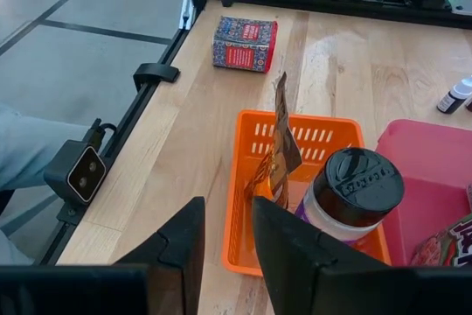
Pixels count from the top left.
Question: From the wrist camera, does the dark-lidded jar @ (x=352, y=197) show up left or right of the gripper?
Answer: Right

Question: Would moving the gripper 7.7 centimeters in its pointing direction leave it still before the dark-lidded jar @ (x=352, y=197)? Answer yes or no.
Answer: No

